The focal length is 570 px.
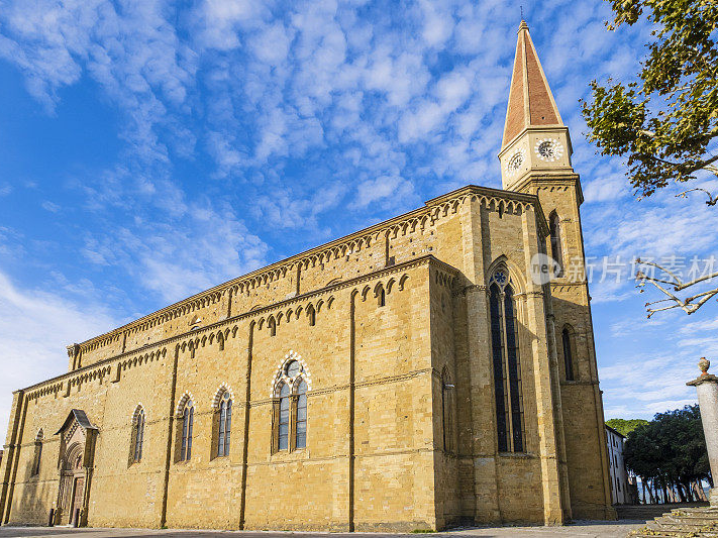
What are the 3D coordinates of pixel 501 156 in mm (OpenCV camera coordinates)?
(7963, -6267, 31766)

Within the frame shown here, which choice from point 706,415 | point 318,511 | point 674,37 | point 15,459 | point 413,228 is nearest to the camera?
point 674,37

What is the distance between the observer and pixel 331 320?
2314 cm

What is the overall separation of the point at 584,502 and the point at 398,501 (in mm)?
9933

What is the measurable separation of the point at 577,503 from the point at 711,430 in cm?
1087

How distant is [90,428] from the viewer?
33169 millimetres

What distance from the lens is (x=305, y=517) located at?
21206mm

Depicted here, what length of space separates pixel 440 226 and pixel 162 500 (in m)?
18.5

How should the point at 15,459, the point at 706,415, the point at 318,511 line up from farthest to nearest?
1. the point at 15,459
2. the point at 318,511
3. the point at 706,415

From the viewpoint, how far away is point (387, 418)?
789 inches

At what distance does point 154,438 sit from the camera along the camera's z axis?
29.1m

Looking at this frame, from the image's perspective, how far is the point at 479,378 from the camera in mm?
21132

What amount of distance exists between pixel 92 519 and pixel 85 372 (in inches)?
366

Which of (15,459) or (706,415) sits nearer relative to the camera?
(706,415)

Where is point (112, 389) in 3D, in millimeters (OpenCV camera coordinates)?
(-14672, 7159, 33468)

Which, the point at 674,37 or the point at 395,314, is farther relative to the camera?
the point at 395,314

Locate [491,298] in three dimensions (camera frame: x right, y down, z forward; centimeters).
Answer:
(527, 117, 2261)

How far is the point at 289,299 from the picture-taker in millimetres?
24847

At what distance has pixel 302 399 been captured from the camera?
23.3 m

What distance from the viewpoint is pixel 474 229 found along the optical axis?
2293 centimetres

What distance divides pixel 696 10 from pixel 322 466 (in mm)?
18125

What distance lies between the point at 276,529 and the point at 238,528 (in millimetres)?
2171

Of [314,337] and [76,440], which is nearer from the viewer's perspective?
[314,337]
